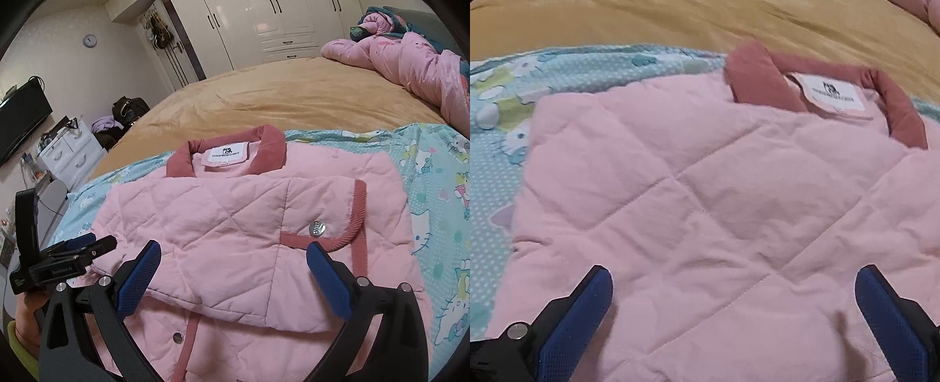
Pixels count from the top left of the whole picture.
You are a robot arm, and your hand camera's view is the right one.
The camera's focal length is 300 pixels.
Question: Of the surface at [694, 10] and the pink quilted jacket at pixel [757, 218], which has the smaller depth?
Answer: The pink quilted jacket at pixel [757, 218] is closer to the camera.

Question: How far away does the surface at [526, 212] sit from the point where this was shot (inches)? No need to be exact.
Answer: It's 5 in away.

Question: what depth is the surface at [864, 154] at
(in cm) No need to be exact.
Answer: That's 17 cm.

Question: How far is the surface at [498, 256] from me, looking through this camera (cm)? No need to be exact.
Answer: I'd estimate 17 cm.

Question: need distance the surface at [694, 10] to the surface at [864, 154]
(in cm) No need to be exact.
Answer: My estimate is 39 cm.

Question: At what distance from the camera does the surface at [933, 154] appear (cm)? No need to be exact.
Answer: It's roughly 18 cm from the lens.

